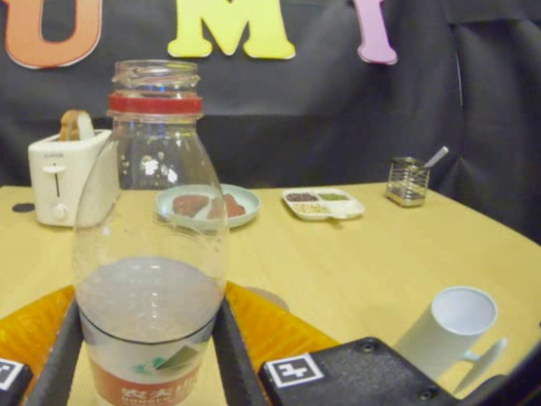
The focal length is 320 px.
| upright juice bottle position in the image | 150,260 |
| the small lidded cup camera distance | can't see any small lidded cup |
